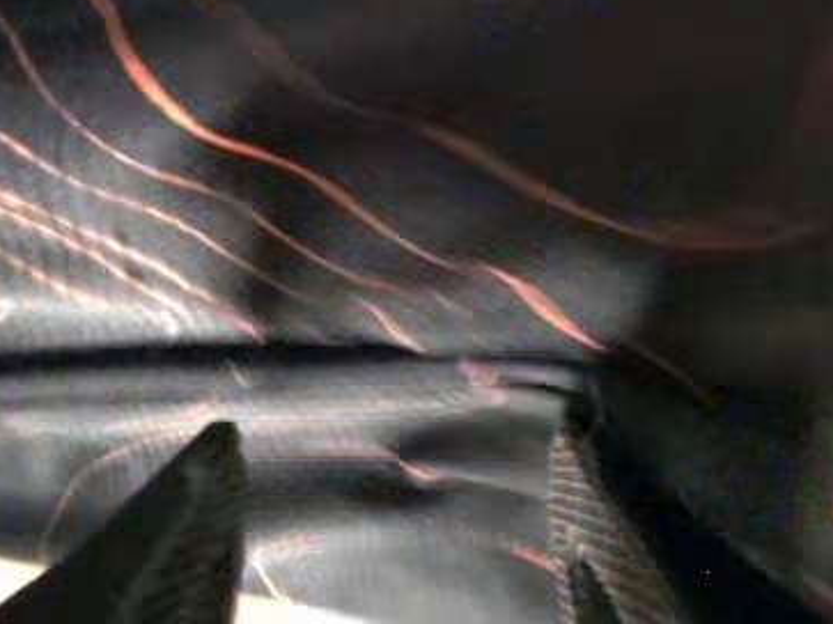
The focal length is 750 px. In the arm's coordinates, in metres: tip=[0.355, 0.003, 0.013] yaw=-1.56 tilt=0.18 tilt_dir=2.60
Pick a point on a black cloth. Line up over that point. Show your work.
Black cloth: pixel (352, 143)
Spot straight below the gripper: (403, 380)
Offset right in the image ≈ -0.008 m
Offset up in the image ≈ 0.036 m
Image right, in the arm's axes = (cos(yaw), sin(yaw)) = (cos(-1.56), sin(-1.56)) = (0.011, -1.000)
Image up, in the arm's axes = (-sin(yaw), cos(yaw)) = (1.000, 0.011)
Move = offset right * image right + offset up * image up = -0.008 * (0.011, -1.000) + 0.036 * (1.000, 0.011) = (0.036, 0.008) m
Target = tip + move = (0.355, 0.003) + (0.036, 0.008) = (0.391, 0.011) m
Length of the move = sqrt(0.036^2 + 0.008^2) = 0.037 m
Lined up already (within 0.02 m)? 0.037 >= 0.02, so no
